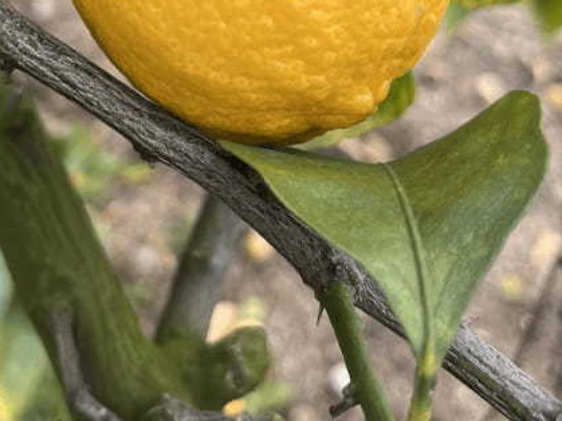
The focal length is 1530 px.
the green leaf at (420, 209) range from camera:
26.8 centimeters
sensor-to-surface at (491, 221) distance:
26.4 centimeters
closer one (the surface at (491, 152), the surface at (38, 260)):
the surface at (491, 152)
